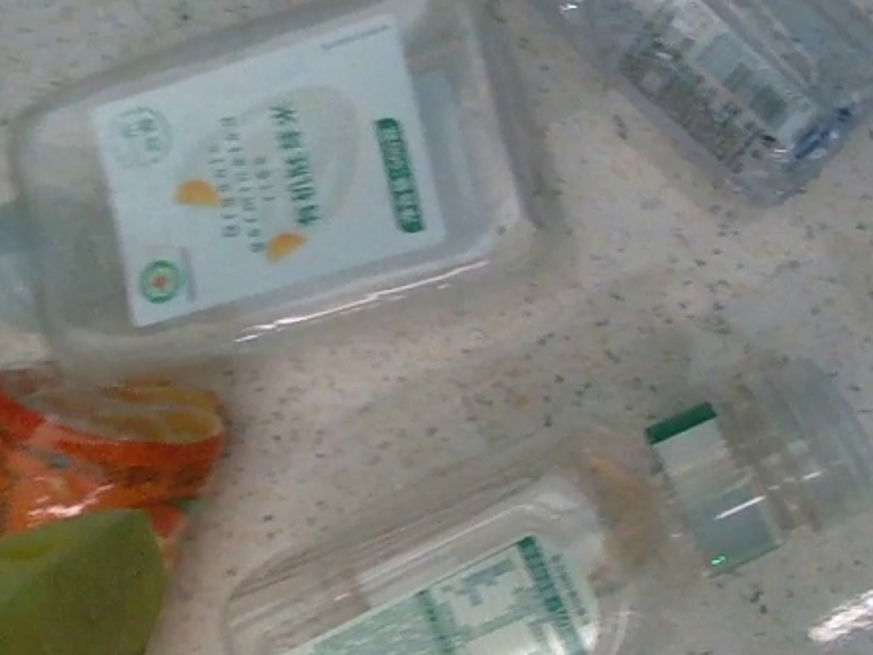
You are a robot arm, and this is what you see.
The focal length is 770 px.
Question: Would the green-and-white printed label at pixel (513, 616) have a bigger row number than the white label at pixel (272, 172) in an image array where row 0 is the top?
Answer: Yes.

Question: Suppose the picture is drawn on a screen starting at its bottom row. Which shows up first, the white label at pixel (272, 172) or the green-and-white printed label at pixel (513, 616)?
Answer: The green-and-white printed label.

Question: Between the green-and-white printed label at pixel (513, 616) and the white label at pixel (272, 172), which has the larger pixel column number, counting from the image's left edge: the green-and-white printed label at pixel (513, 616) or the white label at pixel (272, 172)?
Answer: The green-and-white printed label.

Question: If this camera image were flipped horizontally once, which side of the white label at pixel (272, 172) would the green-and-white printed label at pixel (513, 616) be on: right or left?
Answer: Left.

